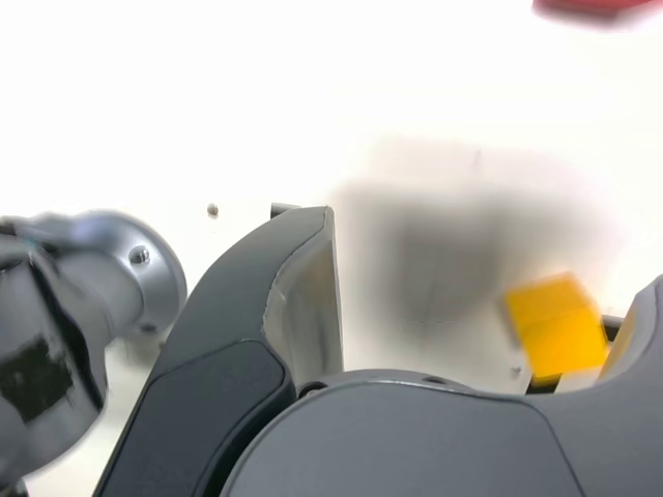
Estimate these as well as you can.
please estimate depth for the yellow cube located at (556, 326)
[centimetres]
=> 21.6 cm or so.
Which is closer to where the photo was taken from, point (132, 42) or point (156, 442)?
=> Should be point (156, 442).
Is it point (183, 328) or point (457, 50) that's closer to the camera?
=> It's point (183, 328).
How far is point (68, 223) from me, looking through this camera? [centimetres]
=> The camera is 28.6 cm from point (68, 223).
